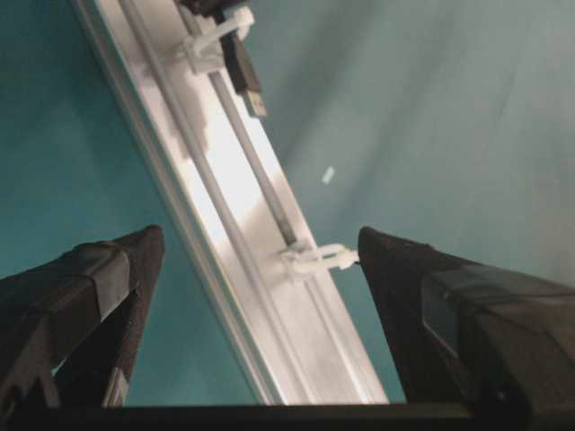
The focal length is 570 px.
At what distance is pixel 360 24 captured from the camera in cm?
40.2

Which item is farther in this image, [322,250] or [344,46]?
[344,46]

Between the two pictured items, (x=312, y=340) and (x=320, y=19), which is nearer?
(x=312, y=340)

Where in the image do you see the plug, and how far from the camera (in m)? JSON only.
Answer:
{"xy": [245, 77], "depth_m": 0.246}

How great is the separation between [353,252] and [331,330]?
2.55 inches

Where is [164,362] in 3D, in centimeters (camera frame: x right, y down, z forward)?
(-5.6, 7.5, 28.3)

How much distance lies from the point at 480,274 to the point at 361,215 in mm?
263

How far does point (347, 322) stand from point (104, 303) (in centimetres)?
21.7

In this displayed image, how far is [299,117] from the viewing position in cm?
35.8

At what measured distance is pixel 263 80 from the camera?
1.147ft

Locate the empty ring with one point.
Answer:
(314, 259)

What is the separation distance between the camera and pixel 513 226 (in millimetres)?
446

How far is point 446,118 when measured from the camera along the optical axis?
0.43 meters

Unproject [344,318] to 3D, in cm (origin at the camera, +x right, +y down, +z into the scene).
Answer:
(3.7, 5.8, 31.2)

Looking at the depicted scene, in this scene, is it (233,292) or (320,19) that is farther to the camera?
(320,19)

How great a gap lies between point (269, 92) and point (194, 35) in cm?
6.6

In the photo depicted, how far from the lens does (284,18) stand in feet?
1.21

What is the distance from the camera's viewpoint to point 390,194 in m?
0.39

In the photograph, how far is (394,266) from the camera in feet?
0.43
